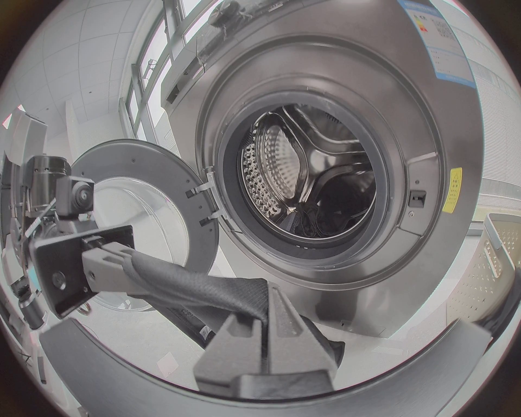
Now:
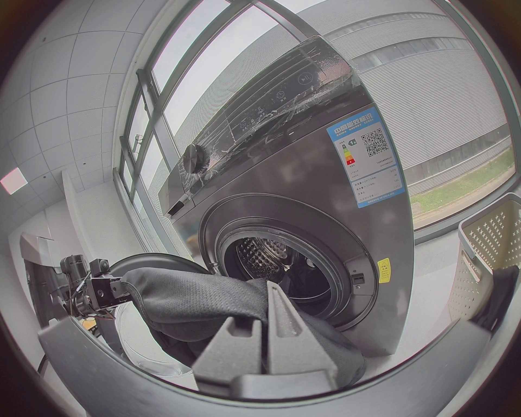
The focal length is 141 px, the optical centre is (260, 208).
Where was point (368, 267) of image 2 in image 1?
[435, 180]
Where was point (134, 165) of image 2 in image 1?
[143, 93]
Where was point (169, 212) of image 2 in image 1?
[169, 97]
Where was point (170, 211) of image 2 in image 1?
[169, 96]
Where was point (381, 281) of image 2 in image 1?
[445, 208]
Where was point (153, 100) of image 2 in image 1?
[175, 23]
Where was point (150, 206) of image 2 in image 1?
[153, 137]
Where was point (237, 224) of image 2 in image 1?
[258, 89]
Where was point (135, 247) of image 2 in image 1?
hidden
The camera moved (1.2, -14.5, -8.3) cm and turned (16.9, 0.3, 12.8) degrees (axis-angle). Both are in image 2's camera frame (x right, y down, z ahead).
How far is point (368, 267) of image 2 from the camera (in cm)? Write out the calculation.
Match in image 1: (435, 180)
Lens distortion: too large to triangulate
Estimated depth ~ 18.6 cm
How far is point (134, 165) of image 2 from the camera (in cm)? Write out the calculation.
Match in image 1: (143, 93)
Lens distortion: too large to triangulate
Estimated depth ~ 199.2 cm
